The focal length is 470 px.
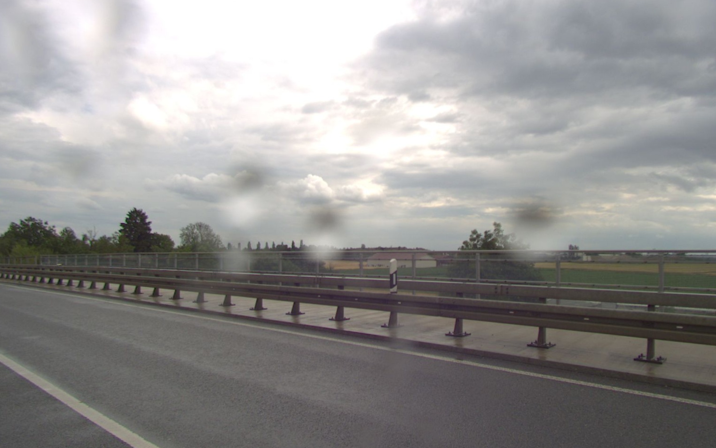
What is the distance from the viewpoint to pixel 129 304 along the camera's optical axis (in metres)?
13.0

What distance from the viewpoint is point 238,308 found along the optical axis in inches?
450

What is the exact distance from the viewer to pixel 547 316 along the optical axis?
6.21 m

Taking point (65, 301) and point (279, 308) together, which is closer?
point (279, 308)

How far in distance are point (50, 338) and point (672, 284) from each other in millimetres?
10807

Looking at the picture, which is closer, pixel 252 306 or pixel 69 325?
pixel 69 325

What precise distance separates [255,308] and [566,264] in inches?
281

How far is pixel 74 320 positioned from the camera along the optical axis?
10169 mm

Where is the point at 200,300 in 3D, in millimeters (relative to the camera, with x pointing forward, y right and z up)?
(12613, -4252, -1989)

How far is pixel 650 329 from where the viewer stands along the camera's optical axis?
533cm

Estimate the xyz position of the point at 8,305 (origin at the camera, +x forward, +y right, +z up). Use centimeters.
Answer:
(1353, -1008, -227)

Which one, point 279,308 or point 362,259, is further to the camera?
point 362,259

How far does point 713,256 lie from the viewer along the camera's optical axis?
7.81 m

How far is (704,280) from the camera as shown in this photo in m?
7.85

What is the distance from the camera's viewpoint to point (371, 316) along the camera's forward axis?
9300mm

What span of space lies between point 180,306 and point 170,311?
0.59 meters

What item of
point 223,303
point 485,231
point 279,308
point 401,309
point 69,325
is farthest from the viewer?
point 485,231

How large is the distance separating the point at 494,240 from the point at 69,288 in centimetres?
3164

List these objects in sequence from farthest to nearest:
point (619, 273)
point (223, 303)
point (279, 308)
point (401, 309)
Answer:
1. point (223, 303)
2. point (279, 308)
3. point (619, 273)
4. point (401, 309)

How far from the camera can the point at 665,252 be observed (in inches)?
324

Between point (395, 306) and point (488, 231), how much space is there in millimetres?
35465

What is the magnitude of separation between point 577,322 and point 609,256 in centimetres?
341

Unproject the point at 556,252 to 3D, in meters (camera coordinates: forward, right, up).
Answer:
(9.52, 4.04, -0.55)
